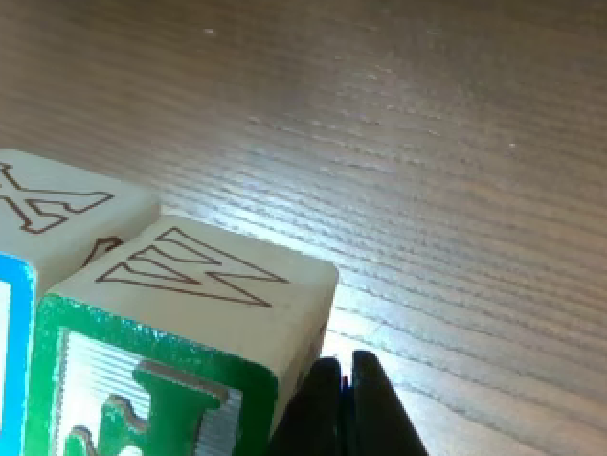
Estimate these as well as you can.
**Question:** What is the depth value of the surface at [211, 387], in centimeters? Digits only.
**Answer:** 8.3

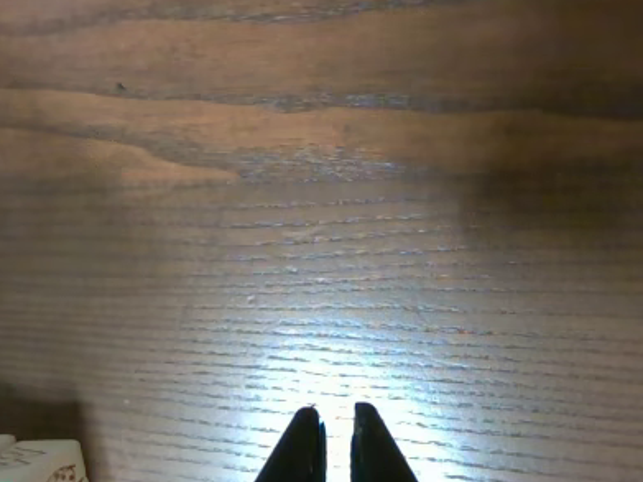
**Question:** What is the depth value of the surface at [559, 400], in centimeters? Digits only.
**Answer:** 14.9

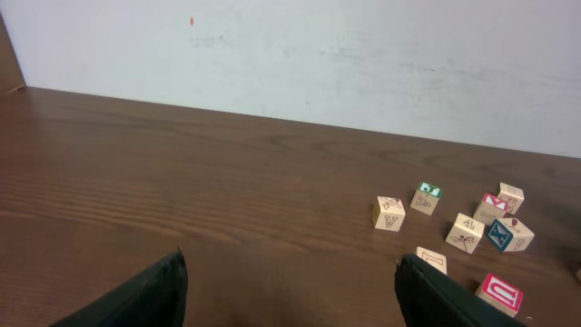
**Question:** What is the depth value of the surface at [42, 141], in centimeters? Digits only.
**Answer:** 44.1

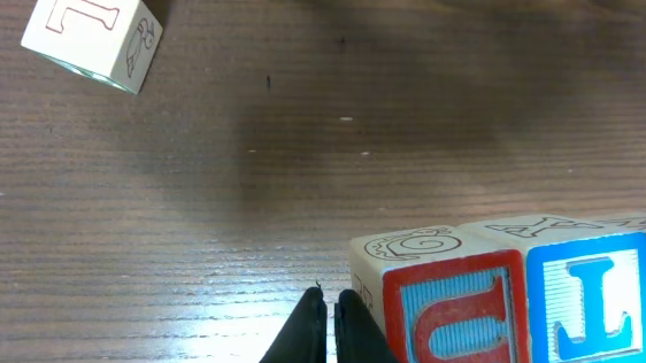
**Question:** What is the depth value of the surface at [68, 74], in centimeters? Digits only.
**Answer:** 15.3

